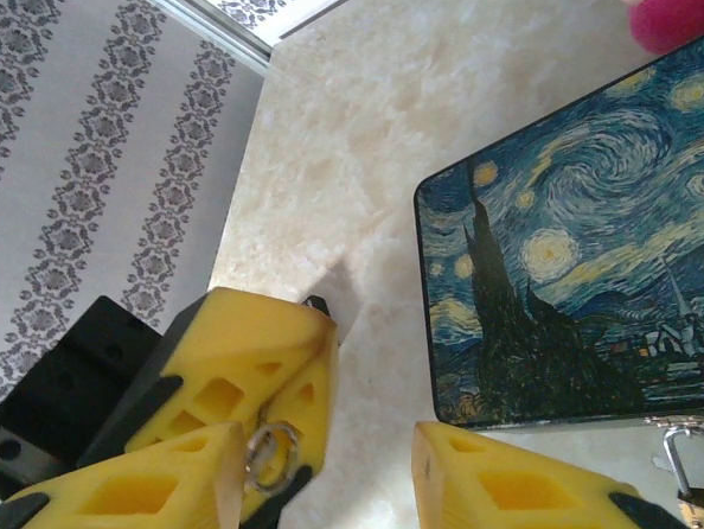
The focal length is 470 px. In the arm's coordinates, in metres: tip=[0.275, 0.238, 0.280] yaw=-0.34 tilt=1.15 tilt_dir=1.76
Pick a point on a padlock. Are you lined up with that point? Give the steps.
Padlock: pixel (688, 491)
Where the gripper would land if lowered straight down: (681, 473)
Error right in the image ≈ 0.002 m
Error up in the image ≈ -0.009 m
Image right, in the arm's axes = (cos(yaw), sin(yaw)) = (cos(-0.34), sin(-0.34)) = (0.943, -0.333)
Image up, in the arm's axes = (-sin(yaw), cos(yaw)) = (0.333, 0.943)
Move = error right × image right + error up × image up = 0.002 × (0.943, -0.333) + (-0.009) × (0.333, 0.943) = (-0.001, -0.009) m
New position = tip + move = (0.275, 0.238) + (-0.001, -0.009) = (0.274, 0.229) m
Distance to move = √((-0.001)² + (-0.009)²) = 0.009 m
Lined up (within 0.02 m)? 0.009 < 0.02, so yes
